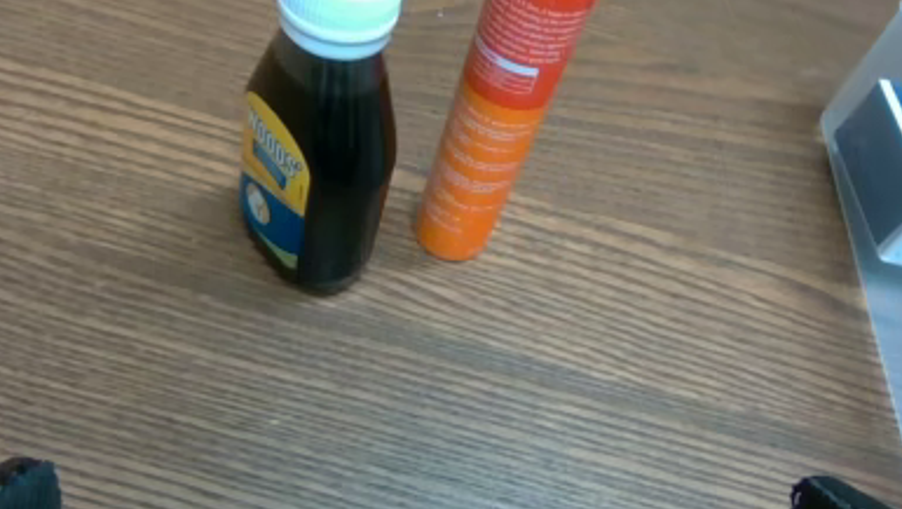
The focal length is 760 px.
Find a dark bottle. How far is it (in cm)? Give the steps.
Location: (319, 125)
Edges: (246, 97), (388, 111)
Span in pixels = sqrt((388 - 246)^2 + (111 - 97)^2) = 143 px
Real span ≈ 4.0 cm
Distance from the camera = focal length * real span / span in pixels = 760 * 4.0 / 143 = 21.3 cm
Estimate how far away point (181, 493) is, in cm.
20.4
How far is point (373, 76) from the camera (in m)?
0.197
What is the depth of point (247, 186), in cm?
24.1
